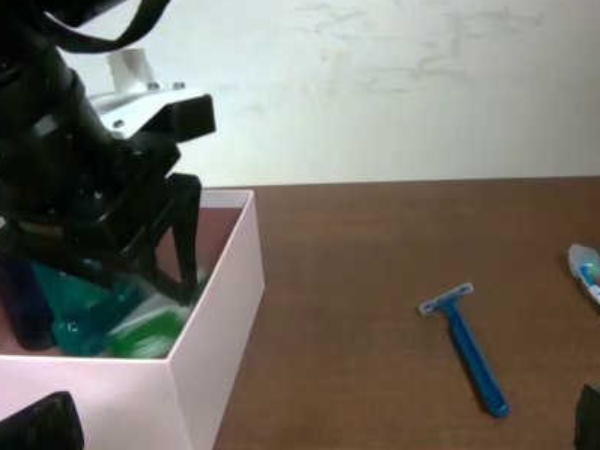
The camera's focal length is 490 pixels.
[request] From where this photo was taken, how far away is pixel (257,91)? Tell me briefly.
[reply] I'd say 58.3 cm.
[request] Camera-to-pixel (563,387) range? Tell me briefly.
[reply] Roughly 30.8 cm.
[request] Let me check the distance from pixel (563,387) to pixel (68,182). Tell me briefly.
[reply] Roughly 31.5 cm in a straight line.
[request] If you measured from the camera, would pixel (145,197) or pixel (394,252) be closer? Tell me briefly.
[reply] Pixel (145,197), I think.
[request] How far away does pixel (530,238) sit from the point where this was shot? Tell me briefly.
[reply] Estimated at 48.1 cm.
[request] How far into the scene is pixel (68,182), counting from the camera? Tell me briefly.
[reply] Close to 22.6 cm.
